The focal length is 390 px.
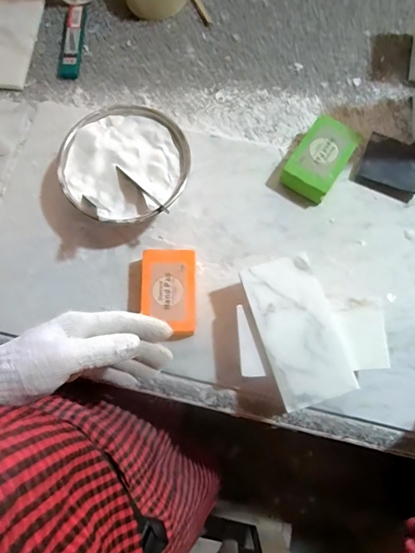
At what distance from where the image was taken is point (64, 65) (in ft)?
1.79

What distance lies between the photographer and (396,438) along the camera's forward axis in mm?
422

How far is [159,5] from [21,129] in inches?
10.19

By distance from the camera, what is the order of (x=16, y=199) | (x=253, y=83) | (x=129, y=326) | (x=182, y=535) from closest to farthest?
(x=129, y=326)
(x=182, y=535)
(x=16, y=199)
(x=253, y=83)

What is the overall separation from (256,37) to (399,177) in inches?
11.17

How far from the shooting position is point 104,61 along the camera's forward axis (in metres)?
0.56

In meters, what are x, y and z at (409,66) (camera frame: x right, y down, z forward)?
(0.273, -0.283, 0.552)

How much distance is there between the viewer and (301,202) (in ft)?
1.60

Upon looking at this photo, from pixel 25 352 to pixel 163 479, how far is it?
0.25m

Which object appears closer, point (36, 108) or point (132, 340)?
point (132, 340)

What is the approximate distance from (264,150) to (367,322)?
9.76 inches

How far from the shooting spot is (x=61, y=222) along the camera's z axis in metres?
0.48

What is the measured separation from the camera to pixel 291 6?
582 mm

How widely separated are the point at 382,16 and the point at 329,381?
1.733 ft

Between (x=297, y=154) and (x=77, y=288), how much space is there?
11.95 inches

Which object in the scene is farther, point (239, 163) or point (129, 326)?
point (239, 163)

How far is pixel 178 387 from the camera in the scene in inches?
17.22

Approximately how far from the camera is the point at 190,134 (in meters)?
0.51

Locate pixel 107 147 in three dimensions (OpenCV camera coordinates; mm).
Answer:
(-116, -147, 457)

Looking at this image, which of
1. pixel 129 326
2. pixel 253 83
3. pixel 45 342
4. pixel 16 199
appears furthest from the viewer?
pixel 253 83

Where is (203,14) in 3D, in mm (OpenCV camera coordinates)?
(-8, -367, 572)

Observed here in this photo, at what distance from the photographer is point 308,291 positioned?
0.41 m

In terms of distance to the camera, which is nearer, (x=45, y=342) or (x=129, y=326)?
(x=45, y=342)
